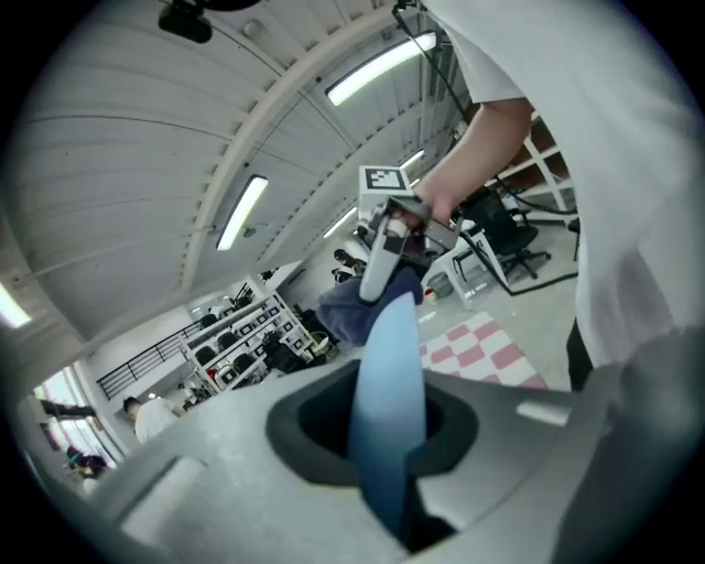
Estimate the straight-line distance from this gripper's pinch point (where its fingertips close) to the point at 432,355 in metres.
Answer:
0.642

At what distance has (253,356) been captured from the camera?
2320mm

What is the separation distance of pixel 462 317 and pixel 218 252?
13.422 ft

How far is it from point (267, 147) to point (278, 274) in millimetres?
4303

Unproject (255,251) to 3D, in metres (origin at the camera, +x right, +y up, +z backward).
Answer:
(-2.469, 0.671, -3.470)

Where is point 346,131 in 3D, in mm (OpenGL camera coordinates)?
(-224, 2312, -2064)

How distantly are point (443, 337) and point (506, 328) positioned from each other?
126.8cm

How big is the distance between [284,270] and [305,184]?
3.239 m

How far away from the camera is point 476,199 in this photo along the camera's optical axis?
6.331 ft

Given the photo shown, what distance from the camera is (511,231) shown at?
1698mm

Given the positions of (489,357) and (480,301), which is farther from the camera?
(480,301)

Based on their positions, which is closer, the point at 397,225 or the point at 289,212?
the point at 397,225

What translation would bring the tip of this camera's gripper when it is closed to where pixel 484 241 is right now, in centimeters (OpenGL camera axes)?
(141.3, 50.0, -152.8)

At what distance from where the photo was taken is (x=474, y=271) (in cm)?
272.5

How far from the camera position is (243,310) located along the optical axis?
255.5 cm

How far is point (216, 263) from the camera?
8.697 ft

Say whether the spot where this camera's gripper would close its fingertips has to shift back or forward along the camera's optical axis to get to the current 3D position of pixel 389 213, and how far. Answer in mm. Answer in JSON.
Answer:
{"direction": "forward", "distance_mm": 95}

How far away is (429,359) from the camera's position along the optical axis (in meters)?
0.609

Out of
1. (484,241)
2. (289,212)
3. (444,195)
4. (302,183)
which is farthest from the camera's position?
(289,212)

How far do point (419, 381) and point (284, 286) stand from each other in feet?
20.421

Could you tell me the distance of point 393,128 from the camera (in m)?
2.482

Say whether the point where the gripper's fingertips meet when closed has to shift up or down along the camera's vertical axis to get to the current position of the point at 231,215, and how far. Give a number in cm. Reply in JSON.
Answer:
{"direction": "up", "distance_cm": 83.0}

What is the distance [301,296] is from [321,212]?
3.019 meters

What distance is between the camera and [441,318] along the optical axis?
7.641 feet

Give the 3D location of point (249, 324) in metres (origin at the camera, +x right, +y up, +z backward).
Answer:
(-1.967, -0.780, -2.567)

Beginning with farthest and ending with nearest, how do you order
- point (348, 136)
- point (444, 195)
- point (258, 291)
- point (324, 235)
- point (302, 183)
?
point (324, 235) → point (258, 291) → point (302, 183) → point (348, 136) → point (444, 195)

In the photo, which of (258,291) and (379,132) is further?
(258,291)
